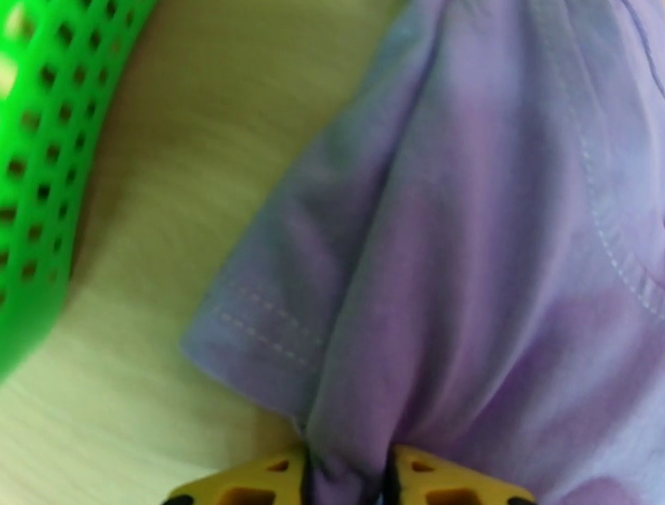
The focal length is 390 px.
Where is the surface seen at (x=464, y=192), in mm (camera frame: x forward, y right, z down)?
(79, 28, -13)

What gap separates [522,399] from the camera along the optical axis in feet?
0.26

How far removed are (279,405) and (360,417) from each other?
0.77 inches

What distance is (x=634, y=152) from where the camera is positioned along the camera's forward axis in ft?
0.27

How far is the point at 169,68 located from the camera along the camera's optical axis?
8.4cm

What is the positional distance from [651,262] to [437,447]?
0.08 m

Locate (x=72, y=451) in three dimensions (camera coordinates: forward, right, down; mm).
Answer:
(88, -83, 61)

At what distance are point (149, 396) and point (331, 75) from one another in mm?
92

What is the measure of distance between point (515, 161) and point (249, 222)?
63 mm

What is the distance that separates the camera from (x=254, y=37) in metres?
0.08

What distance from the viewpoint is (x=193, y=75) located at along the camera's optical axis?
0.277 feet

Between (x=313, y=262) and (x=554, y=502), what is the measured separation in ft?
0.33

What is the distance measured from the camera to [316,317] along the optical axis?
0.08 meters

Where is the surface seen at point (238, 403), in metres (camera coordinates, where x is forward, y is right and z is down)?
(0.088, -0.023, 0.036)

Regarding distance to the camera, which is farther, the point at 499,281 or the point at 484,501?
the point at 499,281

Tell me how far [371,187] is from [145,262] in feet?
0.18

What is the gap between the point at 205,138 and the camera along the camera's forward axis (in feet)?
0.28

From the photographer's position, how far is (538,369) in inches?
3.14

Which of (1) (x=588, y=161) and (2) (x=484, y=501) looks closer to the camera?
(2) (x=484, y=501)

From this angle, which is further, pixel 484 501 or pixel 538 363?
pixel 538 363

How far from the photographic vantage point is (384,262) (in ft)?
0.26
